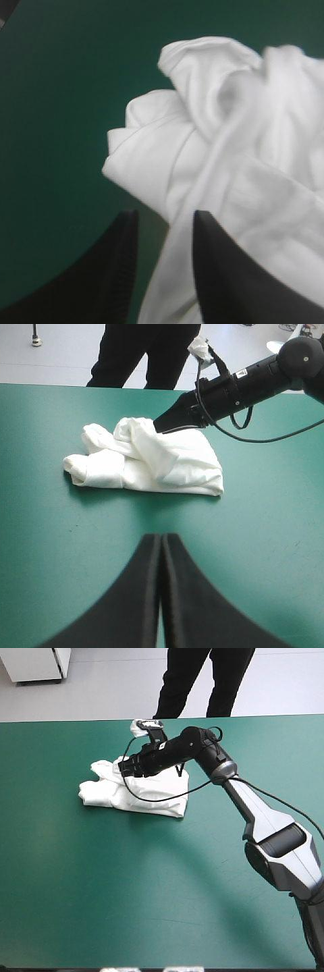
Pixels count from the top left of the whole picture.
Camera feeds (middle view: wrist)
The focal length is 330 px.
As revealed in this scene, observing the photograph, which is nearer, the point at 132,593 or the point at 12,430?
the point at 132,593

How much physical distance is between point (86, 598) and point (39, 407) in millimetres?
451

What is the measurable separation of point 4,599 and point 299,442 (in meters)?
0.711

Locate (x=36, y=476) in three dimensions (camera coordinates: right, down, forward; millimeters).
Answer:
(-217, -16, 580)

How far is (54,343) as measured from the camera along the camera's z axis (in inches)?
107.83

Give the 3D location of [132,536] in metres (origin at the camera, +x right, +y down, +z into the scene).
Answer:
(-0.047, 0.080, 0.531)

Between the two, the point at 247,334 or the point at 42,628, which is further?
the point at 247,334

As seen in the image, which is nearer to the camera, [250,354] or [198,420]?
[198,420]

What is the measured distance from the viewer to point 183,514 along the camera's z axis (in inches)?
23.02

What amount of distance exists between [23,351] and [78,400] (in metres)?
2.165

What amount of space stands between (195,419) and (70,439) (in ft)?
0.941

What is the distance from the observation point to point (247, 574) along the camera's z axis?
526 mm

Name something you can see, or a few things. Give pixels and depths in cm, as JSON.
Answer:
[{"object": "T-shirt", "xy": [169, 463], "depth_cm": 57.3}]

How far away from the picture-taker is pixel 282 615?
49.0 cm

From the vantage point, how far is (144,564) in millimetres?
94

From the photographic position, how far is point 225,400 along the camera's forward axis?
0.476 m

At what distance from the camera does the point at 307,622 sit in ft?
1.611

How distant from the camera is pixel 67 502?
554 mm
